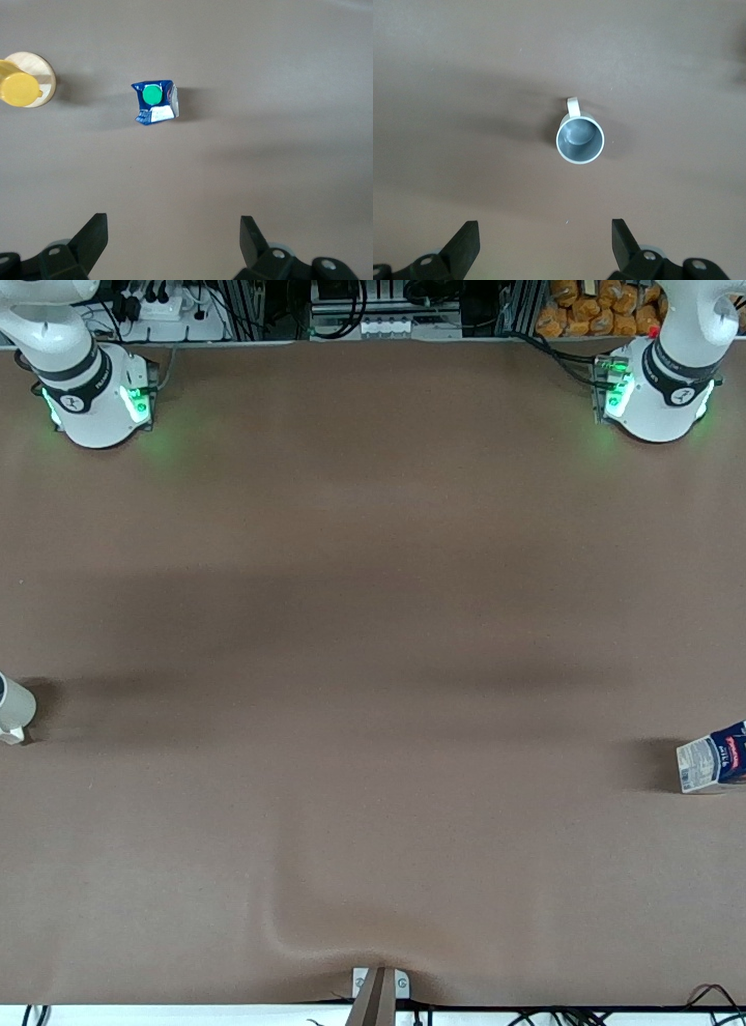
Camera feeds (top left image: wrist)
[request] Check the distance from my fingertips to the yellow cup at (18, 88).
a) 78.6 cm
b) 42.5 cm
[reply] b
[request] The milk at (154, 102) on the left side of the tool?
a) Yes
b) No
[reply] a
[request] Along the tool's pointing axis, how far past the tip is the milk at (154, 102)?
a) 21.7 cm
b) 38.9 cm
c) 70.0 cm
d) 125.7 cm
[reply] a
